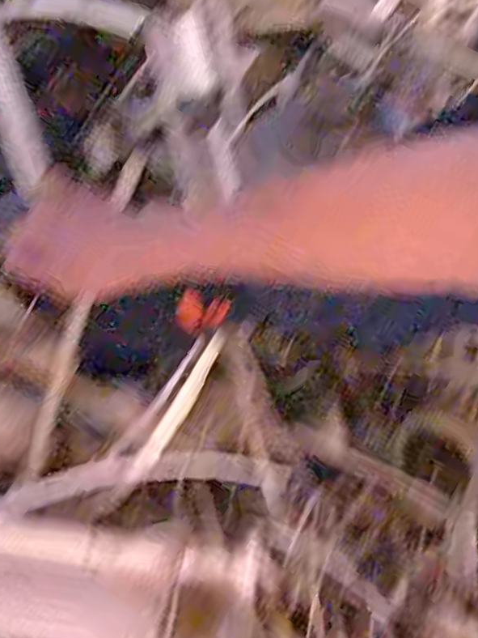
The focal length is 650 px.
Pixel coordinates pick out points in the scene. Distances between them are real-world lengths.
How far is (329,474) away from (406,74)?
44.0 centimetres

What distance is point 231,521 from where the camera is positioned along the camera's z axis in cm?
48.3

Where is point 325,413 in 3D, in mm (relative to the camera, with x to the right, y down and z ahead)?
(71, 76, 532)

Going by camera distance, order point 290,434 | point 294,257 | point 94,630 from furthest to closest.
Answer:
point 294,257 > point 290,434 > point 94,630

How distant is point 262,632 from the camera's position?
1.495ft

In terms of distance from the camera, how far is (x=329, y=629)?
0.463m

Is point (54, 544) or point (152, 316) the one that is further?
point (152, 316)

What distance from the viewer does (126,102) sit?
635 mm

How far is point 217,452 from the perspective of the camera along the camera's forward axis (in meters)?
0.504

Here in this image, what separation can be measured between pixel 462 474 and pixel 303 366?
0.154 m

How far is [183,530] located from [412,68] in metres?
0.524

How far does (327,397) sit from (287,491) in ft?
0.274

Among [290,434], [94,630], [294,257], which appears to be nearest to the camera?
[94,630]

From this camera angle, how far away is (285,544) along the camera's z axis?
0.481 m

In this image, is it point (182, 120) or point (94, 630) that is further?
point (182, 120)

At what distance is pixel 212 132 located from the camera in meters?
0.655

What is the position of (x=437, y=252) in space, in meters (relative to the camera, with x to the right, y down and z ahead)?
(0.212, -0.071, 0.681)

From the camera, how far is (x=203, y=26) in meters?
0.690

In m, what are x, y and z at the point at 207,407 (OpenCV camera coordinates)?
(-0.025, 0.070, 0.520)

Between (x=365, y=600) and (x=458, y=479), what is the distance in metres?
0.122

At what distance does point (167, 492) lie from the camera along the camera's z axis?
1.631 ft

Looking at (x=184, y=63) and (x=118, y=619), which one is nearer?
(x=118, y=619)

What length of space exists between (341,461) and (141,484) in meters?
0.155
